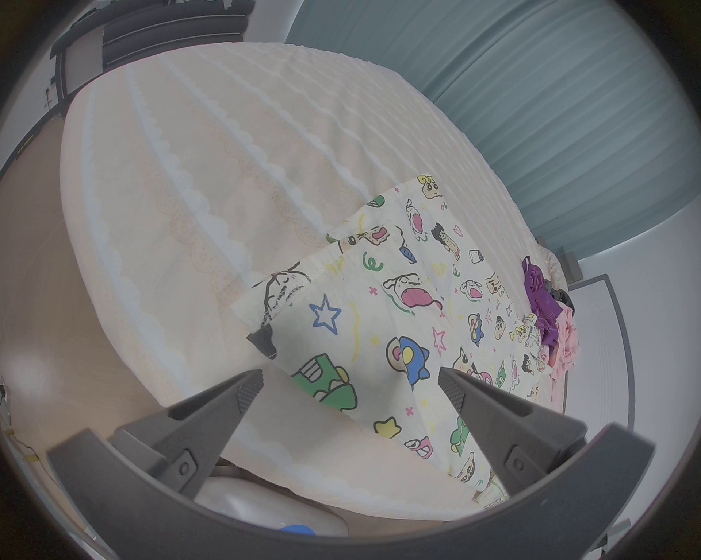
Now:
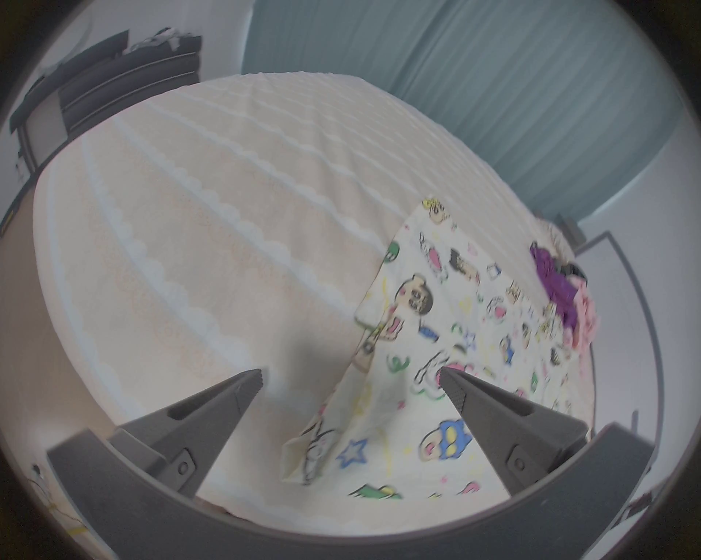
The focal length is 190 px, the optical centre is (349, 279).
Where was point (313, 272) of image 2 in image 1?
[301, 193]
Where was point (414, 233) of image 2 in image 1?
[402, 196]
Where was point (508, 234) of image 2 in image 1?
[502, 240]
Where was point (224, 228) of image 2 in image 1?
[238, 146]
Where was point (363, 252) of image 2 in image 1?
[350, 194]
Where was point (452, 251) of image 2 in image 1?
[438, 224]
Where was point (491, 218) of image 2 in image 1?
[488, 220]
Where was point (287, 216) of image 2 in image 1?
[292, 151]
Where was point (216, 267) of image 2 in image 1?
[222, 168]
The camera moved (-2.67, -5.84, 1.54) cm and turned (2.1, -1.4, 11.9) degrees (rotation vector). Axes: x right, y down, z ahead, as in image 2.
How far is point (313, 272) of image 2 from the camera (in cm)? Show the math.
In image 1: (301, 193)
Lens distortion: too large to triangulate
Estimated depth ≈ 15.3 cm
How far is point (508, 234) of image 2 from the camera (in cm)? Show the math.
In image 1: (502, 240)
Lens distortion: too large to triangulate
Estimated depth ≈ 41.6 cm
